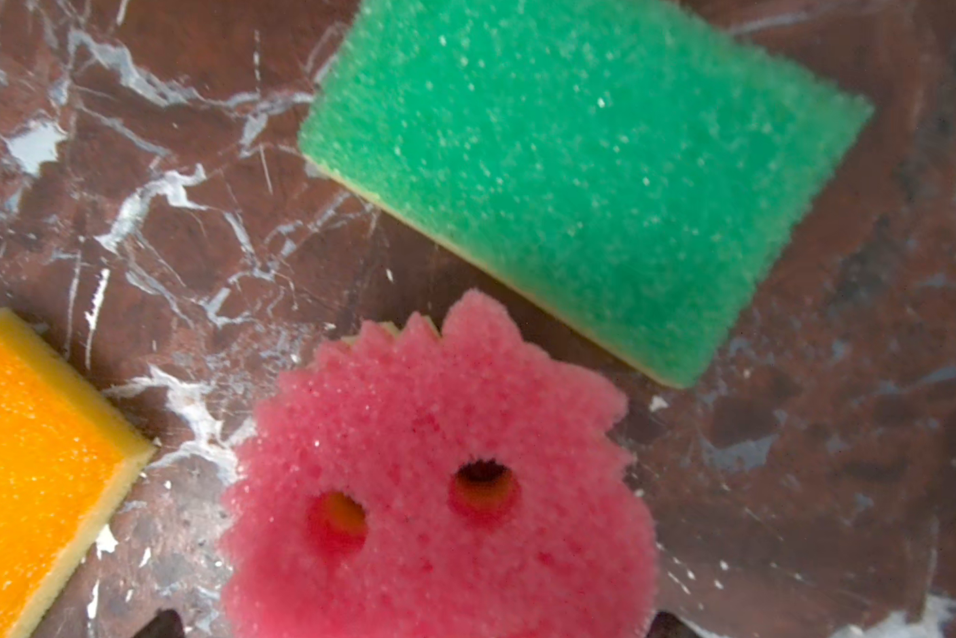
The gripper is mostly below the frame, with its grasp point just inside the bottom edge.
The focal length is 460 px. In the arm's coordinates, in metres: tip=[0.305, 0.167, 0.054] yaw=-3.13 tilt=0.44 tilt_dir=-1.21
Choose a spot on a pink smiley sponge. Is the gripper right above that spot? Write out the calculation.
Pink smiley sponge: at (437, 524)
Where the gripper would land: (419, 608)
Error right in the picture ≈ 0.003 m
Error up in the picture ≈ 0.018 m
Picture right, in the arm's axes = (cos(yaw), sin(yaw)) = (cos(-3.13), sin(-3.13)) = (-1.000, -0.012)
Picture up, in the arm's axes = (-sin(yaw), cos(yaw)) = (0.012, -1.000)
Move = error right · picture right + error up · picture up = 0.003 · (-1.000, -0.012) + 0.018 · (0.012, -1.000) = (-0.003, -0.018) m
New position = tip + move = (0.305, 0.167) + (-0.003, -0.018) = (0.302, 0.149) m
Length of the move = √((-0.003)² + (-0.018)²) = 0.018 m
Lined up (within 0.02 m)? 0.018 < 0.02, so yes
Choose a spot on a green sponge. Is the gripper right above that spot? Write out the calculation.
Green sponge: at (577, 149)
Where the gripper would land: (419, 608)
Error right in the picture ≈ 0.034 m
Error up in the picture ≈ 0.099 m
Picture right, in the arm's axes = (cos(yaw), sin(yaw)) = (cos(-3.13), sin(-3.13)) = (-1.000, -0.012)
Picture up, in the arm's axes = (-sin(yaw), cos(yaw)) = (0.012, -1.000)
Move = error right · picture right + error up · picture up = 0.034 · (-1.000, -0.012) + 0.099 · (0.012, -1.000) = (-0.033, -0.099) m
New position = tip + move = (0.305, 0.167) + (-0.033, -0.099) = (0.272, 0.068) m
Length of the move = √((-0.033)² + (-0.099)²) = 0.104 m
Lined up (within 0.02 m)? 0.104 ≥ 0.02, so no
